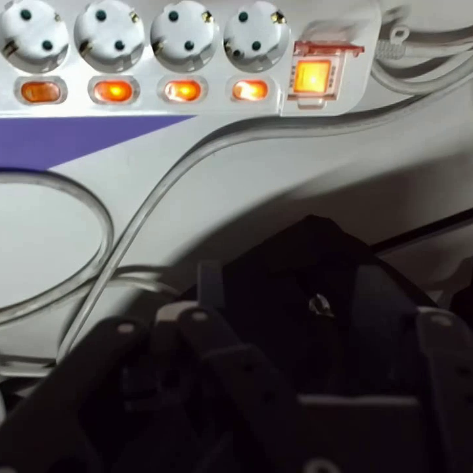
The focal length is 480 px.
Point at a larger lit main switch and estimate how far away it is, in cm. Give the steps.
Position in the image: (310, 76)
Endpoints: (295, 76), (329, 76)
Apparent size = 329 - 295 = 34 px
Physical size ≈ 2.2 cm
Depth = focal length × physical size / apparent size = 480 × 2.2 / 34 = 31.1 cm
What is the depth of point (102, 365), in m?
0.102
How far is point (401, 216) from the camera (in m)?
0.420
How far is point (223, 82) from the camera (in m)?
0.294
